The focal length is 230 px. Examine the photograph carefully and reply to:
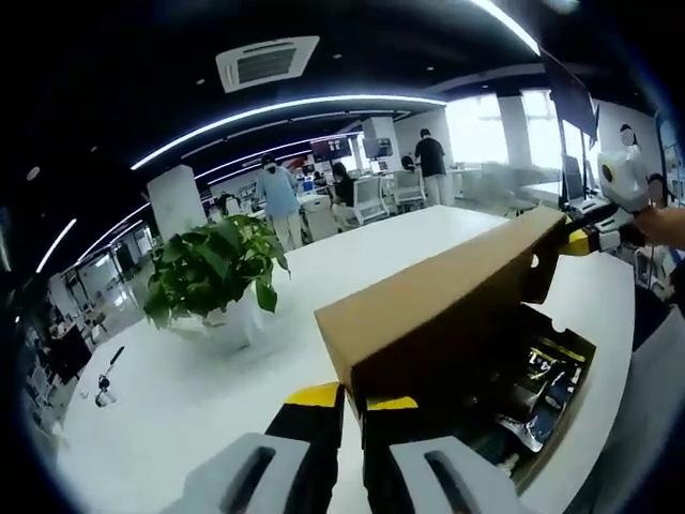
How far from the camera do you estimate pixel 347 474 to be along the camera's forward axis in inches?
8.11

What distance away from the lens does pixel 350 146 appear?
297.5cm

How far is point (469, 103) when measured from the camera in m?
3.281

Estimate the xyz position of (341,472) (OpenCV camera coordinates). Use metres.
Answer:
(-0.014, 0.244, 0.209)

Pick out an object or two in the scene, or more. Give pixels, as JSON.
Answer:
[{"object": "shoe box", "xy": [535, 428]}]

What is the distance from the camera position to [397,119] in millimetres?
5151

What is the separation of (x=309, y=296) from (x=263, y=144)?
20.482ft

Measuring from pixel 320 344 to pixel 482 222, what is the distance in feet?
2.885

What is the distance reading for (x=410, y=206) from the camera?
10.857 feet

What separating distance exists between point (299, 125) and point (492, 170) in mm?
4570

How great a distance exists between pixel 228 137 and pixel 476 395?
5556 mm

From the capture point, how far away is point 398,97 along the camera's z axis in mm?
3506

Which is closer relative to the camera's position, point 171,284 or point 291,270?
point 171,284

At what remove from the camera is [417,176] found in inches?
118.88

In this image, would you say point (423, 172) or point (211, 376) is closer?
point (211, 376)

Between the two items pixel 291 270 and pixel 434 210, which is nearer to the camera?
pixel 291 270

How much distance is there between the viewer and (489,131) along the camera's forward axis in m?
3.282

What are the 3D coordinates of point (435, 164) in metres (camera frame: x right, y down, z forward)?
(1.265, -1.790, 3.002)
